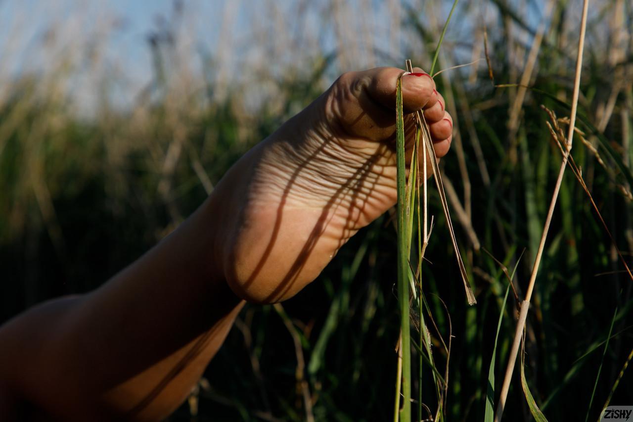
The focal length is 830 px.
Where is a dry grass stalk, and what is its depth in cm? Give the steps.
Pixel: (442, 197)
Opposite edges: (406, 62), (471, 304)
Span in the image = √((471 − 406)² + (304 − 62)²) = 251 px
True span ≈ 18.0 cm
Distance = focal length × true span / span in the image = 830 × 18.0 / 251 = 59.5 cm
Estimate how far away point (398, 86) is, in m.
0.572
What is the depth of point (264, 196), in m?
0.666
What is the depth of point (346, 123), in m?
0.621
